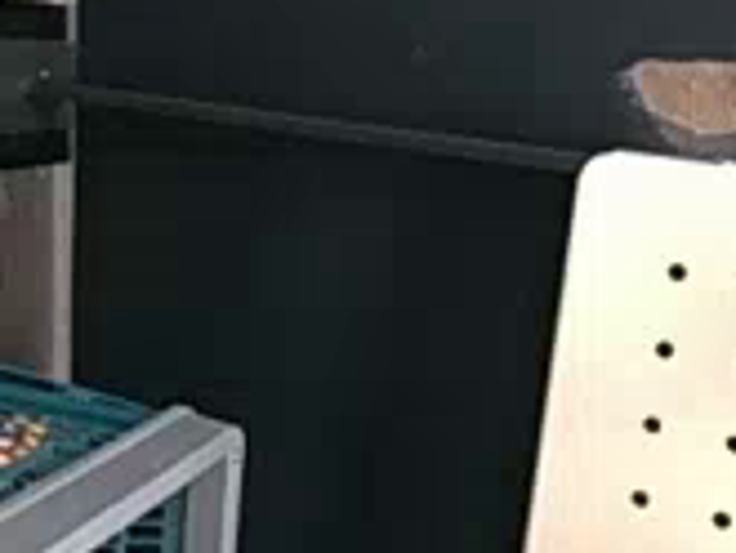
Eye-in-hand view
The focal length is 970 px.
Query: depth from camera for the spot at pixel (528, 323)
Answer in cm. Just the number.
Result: 45
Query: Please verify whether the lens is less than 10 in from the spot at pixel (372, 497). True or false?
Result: False.
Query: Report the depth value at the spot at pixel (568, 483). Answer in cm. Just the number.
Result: 45
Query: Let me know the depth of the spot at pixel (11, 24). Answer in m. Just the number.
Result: 0.43
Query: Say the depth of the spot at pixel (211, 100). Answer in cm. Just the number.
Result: 46
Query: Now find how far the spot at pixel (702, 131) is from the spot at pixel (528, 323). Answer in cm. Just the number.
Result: 11
